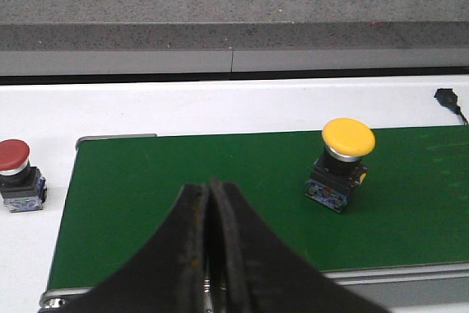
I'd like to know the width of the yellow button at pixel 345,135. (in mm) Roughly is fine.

39 millimeters.

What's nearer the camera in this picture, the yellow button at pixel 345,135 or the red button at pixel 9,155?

The yellow button.

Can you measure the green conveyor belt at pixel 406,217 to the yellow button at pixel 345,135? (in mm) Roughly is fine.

94 millimeters.

